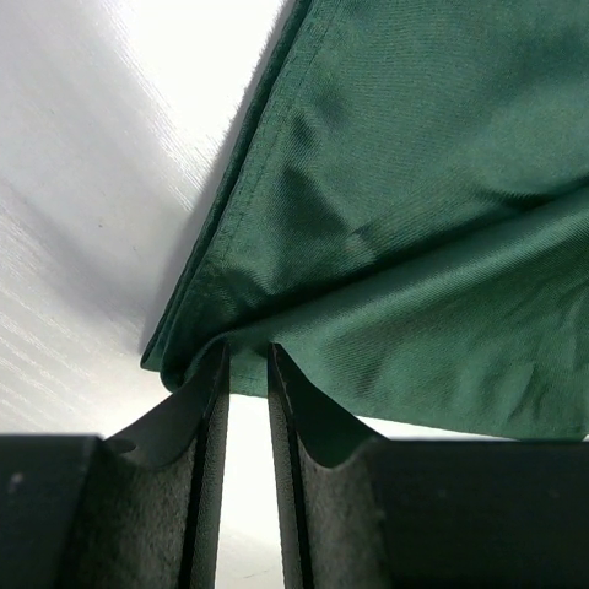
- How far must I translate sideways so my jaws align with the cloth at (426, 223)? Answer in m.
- Right by 0.06 metres
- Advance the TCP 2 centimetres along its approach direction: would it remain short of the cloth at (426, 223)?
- Yes
